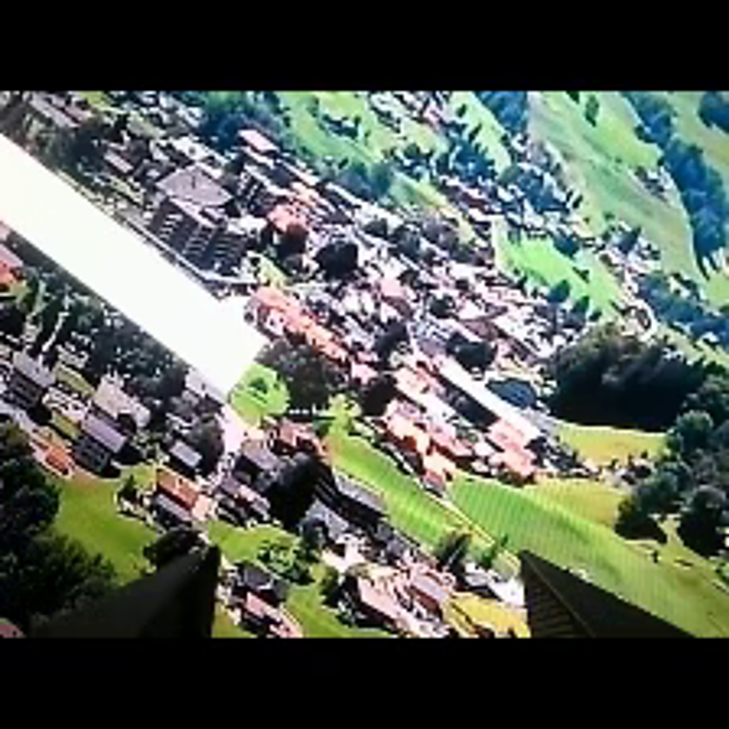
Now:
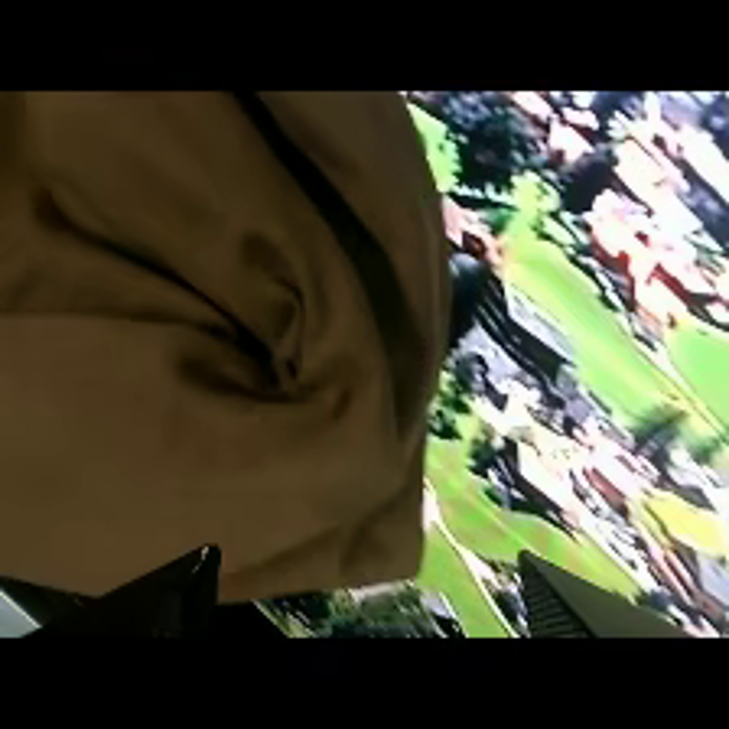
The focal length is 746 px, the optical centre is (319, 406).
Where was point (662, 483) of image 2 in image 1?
[462, 587]
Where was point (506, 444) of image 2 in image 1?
[347, 580]
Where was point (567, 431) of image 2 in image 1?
[390, 562]
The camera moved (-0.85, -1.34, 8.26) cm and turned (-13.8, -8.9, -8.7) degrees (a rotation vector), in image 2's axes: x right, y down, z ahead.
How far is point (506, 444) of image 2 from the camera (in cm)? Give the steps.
Same point in image 1: (347, 580)
Lens distortion: small
Without the rotation = (347, 580) rotated by (13.8, 8.9, 8.7) degrees = (449, 410)
Shift in x = 449 - 506 = -57 px
Pixels from centre = 449 - 319 = 130 px
Depth = (focal length · move right - pixels from centre · move ahead) / shift = (746 · (-0.85) - 130 · 8.26) / (-57) = (-634.1 - 1073.8) / (-57) = -1707.9 / (-57) = 30.0 cm
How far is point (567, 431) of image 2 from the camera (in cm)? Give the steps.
Same point in image 1: (390, 562)
Lens distortion: small
Without the rotation = (390, 562) rotated by (13.8, 8.9, 8.7) degrees = (496, 400)
Shift in x = 496 - 567 = -71 px
Pixels from centre = 496 - 319 = 177 px
Depth = (focal length · move right - pixels from centre · move ahead) / shift = (746 · (-0.85) - 177 · 8.26) / (-71) = (-634.1 - 1462.02) / (-71) = -2096.12 / (-71) = 29.5 cm
